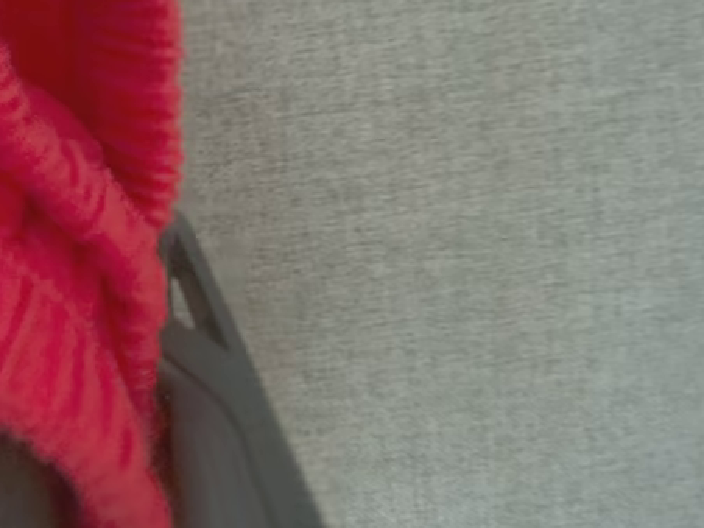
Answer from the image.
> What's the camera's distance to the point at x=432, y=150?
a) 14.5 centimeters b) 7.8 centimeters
a
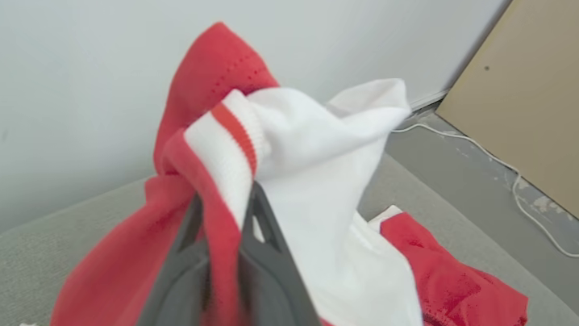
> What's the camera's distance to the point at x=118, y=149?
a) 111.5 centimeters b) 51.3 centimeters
b
